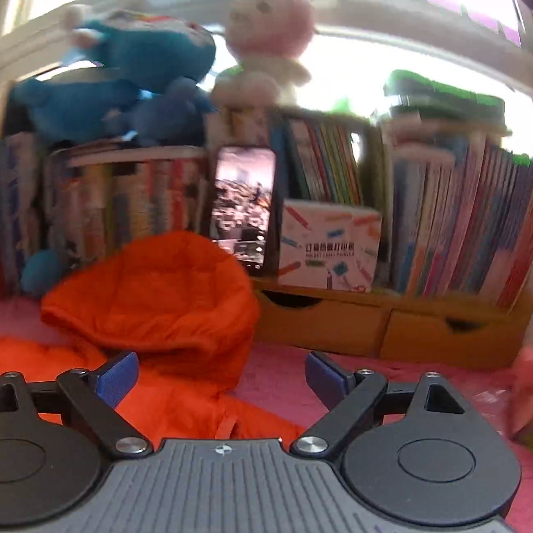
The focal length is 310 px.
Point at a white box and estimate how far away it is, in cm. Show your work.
Location: (329, 250)
Edges: (324, 289), (333, 203)
Size in pixels = sqrt((333 - 324)^2 + (289 - 203)^2) = 86 px
Actual size ≈ 9.6 cm
Depth = focal length * actual size / size in pixels = 310 * 9.6 / 86 = 34.6 cm
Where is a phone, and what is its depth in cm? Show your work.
Location: (242, 209)
Edges: (213, 203), (270, 210)
Size in pixels = sqrt((270 - 213)^2 + (210 - 203)^2) = 57 px
Actual size ≈ 7.1 cm
Depth = focal length * actual size / size in pixels = 310 * 7.1 / 57 = 38.6 cm
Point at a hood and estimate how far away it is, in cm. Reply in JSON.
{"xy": [158, 299], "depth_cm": 34.7}
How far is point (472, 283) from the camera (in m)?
0.32
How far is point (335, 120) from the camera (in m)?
0.34
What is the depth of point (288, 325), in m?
0.37
